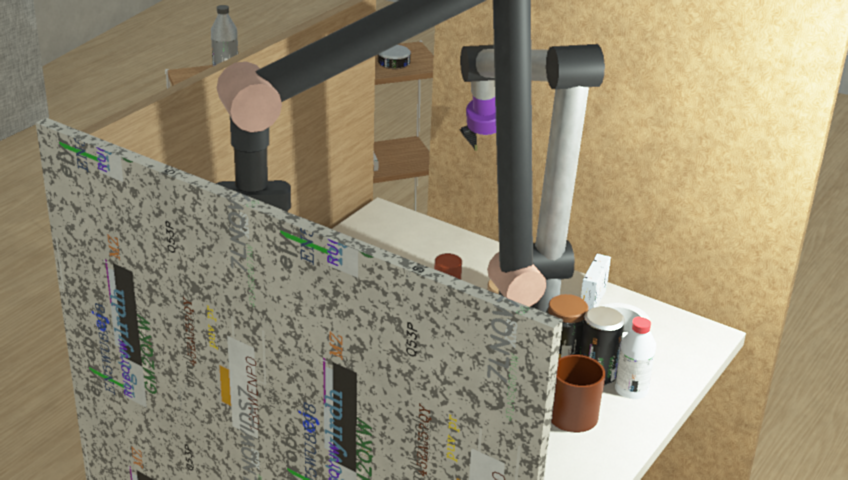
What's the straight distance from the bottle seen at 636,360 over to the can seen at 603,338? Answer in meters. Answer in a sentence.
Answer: I'd say 0.06 meters.
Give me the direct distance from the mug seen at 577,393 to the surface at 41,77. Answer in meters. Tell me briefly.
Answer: Around 3.34 meters.
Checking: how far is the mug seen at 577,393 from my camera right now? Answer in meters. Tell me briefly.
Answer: About 1.97 meters.
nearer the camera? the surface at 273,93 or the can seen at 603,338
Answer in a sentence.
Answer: The surface at 273,93 is closest.
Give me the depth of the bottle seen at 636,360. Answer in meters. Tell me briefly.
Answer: Depth: 2.04 meters.
